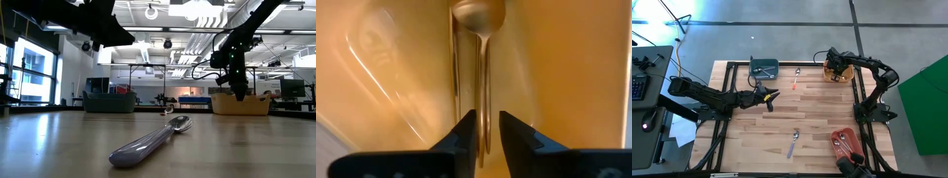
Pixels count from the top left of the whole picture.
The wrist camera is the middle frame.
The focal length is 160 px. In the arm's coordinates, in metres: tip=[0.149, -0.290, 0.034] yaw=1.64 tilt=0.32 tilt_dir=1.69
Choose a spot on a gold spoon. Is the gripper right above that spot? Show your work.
Gold spoon: at (481, 59)
Spot straight below the gripper: (478, 100)
Gap right in the picture ≈ 0.001 m
Gap up in the picture ≈ 0.035 m
Picture right, in the arm's axes = (cos(yaw), sin(yaw)) = (cos(1.64), sin(1.64)) = (-0.069, 0.998)
Picture up, in the arm's axes = (-sin(yaw), cos(yaw)) = (-0.998, -0.069)
Move = gap right × picture right + gap up × picture up = 0.001 × (-0.069, 0.998) + 0.035 × (-0.998, -0.069) = (-0.035, -0.001) m
New position = tip + move = (0.149, -0.290) + (-0.035, -0.001) = (0.114, -0.291) m
Length of the move = √((-0.035)² + (-0.001)²) = 0.035 m
Lined up (within 0.02 m)? 0.035 ≥ 0.02, so no
